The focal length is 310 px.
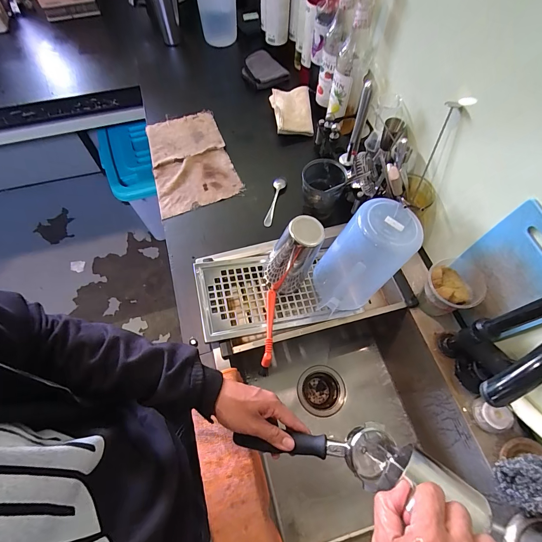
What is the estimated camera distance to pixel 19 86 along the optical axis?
83.2 centimetres

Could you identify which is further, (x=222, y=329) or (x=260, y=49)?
(x=260, y=49)

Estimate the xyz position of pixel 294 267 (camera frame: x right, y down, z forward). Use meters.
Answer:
(0.045, -0.006, 0.600)

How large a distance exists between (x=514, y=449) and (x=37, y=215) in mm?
2162

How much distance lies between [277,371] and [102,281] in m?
1.236

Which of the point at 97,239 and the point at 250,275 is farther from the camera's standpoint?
the point at 97,239

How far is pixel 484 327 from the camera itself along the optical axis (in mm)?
449

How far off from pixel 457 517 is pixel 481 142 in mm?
495

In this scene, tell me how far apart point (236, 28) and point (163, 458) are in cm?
116.3

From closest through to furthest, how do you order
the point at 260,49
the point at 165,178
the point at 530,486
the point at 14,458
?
the point at 14,458 → the point at 530,486 → the point at 165,178 → the point at 260,49

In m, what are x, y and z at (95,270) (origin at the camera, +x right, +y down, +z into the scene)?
(-0.903, -0.003, 1.586)

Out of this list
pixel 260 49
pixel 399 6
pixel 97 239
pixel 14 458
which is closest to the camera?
pixel 14 458

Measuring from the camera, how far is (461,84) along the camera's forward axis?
0.472 meters

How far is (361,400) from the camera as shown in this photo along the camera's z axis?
0.728 metres

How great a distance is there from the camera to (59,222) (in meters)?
1.717

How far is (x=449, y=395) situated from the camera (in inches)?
20.81

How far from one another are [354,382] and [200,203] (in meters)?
0.555

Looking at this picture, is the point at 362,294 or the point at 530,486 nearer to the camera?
the point at 530,486

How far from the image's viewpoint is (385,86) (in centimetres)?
67.0

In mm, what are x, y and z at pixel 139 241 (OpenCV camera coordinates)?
(-723, -160, 1694)

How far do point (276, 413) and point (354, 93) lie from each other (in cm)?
69.7

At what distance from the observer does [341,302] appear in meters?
0.631

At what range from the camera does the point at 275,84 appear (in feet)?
2.923
